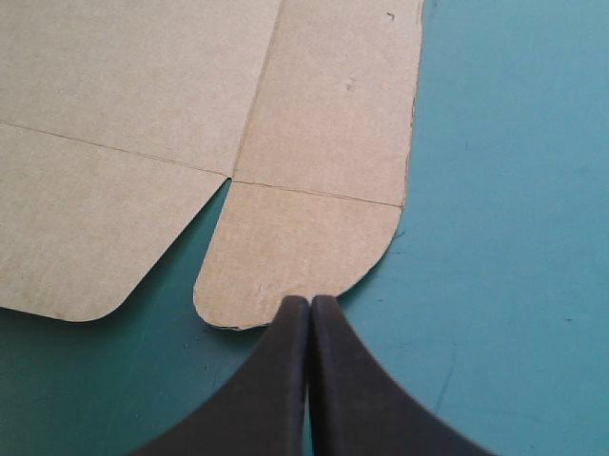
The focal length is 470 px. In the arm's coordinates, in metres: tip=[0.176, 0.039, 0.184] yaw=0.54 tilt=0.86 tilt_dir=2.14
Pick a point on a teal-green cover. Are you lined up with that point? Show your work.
Teal-green cover: at (514, 237)
Where the gripper would land if it went straight down: (309, 385)
Gap right in the image ≈ 0.105 m
Gap up in the image ≈ 0.074 m
Image right, in the arm's axes = (cos(yaw), sin(yaw)) = (cos(0.54), sin(0.54)) = (0.858, 0.514)
Image up, in the arm's axes = (-sin(yaw), cos(yaw)) = (-0.514, 0.858)
Move = gap right · image right + gap up · image up = 0.105 · (0.858, 0.514) + 0.074 · (-0.514, 0.858) = (0.052, 0.117) m
Target = tip + move = (0.176, 0.039) + (0.052, 0.117) = (0.228, 0.156) m
Length of the move = √(0.052² + 0.117²) = 0.128 m
Lined up (within 0.02 m)? 0.128 ≥ 0.02, so no
